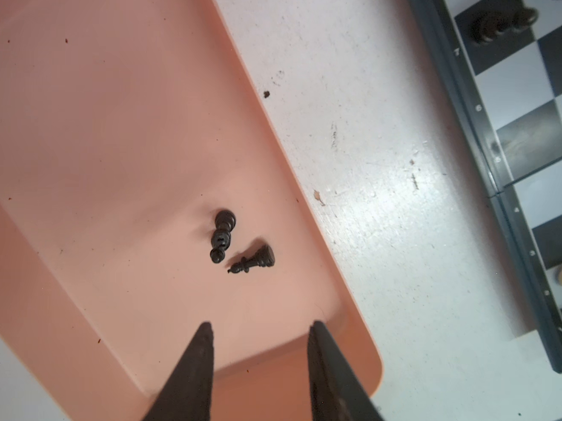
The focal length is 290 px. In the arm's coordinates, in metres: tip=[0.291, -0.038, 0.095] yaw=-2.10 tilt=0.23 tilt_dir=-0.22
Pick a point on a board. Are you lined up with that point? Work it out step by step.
Board: at (555, 94)
Where the gripper would land: (265, 232)
Offset right in the picture ~ 0.135 m
Offset up in the picture ~ 0.077 m
Picture right, in the arm's axes = (cos(yaw), sin(yaw)) = (cos(-2.10), sin(-2.10)) = (-0.505, -0.863)
Picture up, in the arm's axes = (-sin(yaw), cos(yaw)) = (0.863, -0.505)
Move = offset right * picture right + offset up * picture up = 0.135 * (-0.505, -0.863) + 0.077 * (0.863, -0.505) = (-0.002, -0.155) m
Target = tip + move = (0.291, -0.038) + (-0.002, -0.155) = (0.289, -0.193) m
Distance to move = sqrt((-0.002)**2 + (-0.155)**2) = 0.155 m
Lined up (within 0.02 m)? 0.155 >= 0.02, so no
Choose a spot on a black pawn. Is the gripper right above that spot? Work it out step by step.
Black pawn: at (492, 25)
Where the gripper would land: (265, 232)
Offset right in the picture ~ 0.099 m
Offset up in the picture ~ 0.103 m
Picture right, in the arm's axes = (cos(yaw), sin(yaw)) = (cos(-2.10), sin(-2.10)) = (-0.505, -0.863)
Picture up, in the arm's axes = (-sin(yaw), cos(yaw)) = (0.863, -0.505)
Move = offset right * picture right + offset up * picture up = 0.099 * (-0.505, -0.863) + 0.103 * (0.863, -0.505) = (0.039, -0.137) m
Target = tip + move = (0.291, -0.038) + (0.039, -0.137) = (0.330, -0.175) m
Distance to move = sqrt(0.039**2 + (-0.137)**2) = 0.142 m
Lined up (within 0.02 m)? 0.142 >= 0.02, so no
